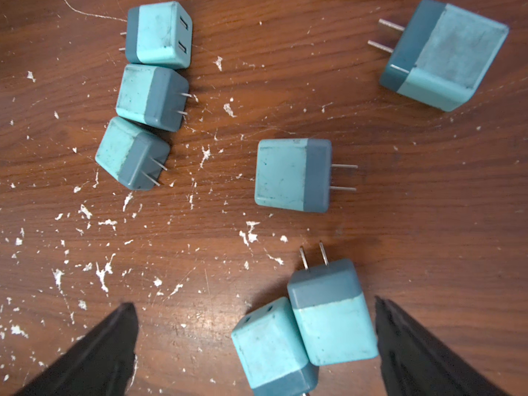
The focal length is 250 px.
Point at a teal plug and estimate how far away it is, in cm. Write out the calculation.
Pixel: (159, 24)
Edges: (126, 32), (191, 36)
Span in the image = √((191 - 126)² + (36 - 32)²) = 65 px
Physical span ≈ 5.2 cm
Depth = focal length · physical span / span in the image = 250 · 5.2 / 65 = 20.0 cm
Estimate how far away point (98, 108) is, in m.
0.242
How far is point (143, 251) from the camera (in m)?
0.217
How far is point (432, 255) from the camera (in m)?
0.151
